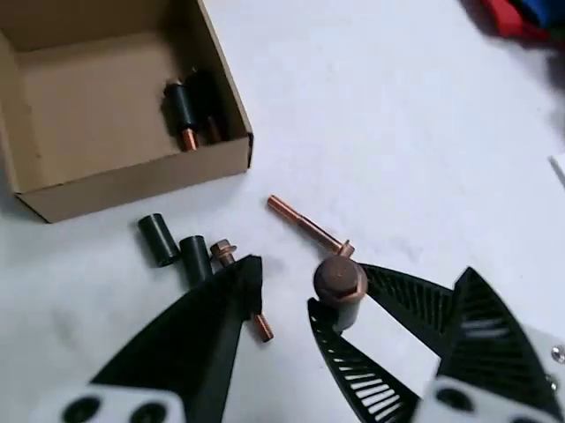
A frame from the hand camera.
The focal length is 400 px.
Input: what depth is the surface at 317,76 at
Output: Its depth is about 358 millimeters.
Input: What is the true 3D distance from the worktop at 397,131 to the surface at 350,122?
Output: That's roughly 42 millimeters.
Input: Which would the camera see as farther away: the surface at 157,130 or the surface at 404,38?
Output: The surface at 404,38 sits farther back.
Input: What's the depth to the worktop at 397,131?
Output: Roughly 349 millimeters from the viewpoint.
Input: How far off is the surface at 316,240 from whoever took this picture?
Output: Its depth is about 295 millimeters.
